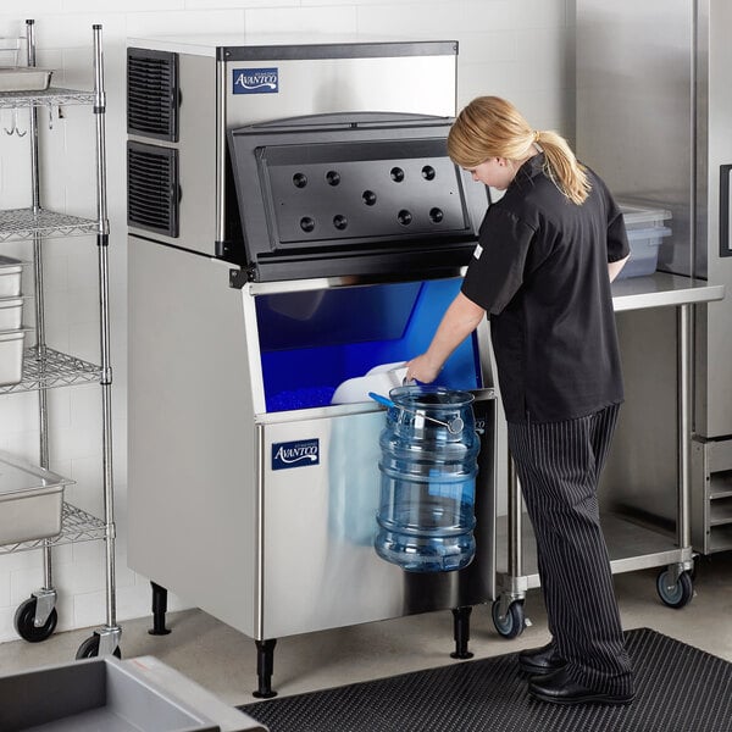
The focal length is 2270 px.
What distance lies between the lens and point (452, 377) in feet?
20.9

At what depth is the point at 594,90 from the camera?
765 centimetres

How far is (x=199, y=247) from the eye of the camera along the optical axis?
6.13 m

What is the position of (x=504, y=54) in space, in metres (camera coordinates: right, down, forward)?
(0.47, -1.06, 7.67)

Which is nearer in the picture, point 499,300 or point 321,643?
point 499,300

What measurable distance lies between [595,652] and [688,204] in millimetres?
1770

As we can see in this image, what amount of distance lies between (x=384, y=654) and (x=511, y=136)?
1825 mm

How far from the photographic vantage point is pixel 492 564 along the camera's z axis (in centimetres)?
646

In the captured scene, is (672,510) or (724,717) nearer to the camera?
(724,717)

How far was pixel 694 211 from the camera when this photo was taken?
7.15m

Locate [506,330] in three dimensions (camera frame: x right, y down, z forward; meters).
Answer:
(0.36, -0.09, 5.85)

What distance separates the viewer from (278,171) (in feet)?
19.3

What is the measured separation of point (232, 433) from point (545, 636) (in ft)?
4.68

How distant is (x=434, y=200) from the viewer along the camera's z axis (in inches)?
246

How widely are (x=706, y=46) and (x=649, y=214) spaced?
0.57 metres

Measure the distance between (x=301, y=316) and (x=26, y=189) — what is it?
3.20 feet

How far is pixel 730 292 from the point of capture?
23.6ft

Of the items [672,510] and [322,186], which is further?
[672,510]

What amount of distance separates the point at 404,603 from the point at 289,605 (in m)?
0.39

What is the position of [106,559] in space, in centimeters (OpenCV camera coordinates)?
(-75, 56, 652)

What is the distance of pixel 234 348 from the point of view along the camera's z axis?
5.91m
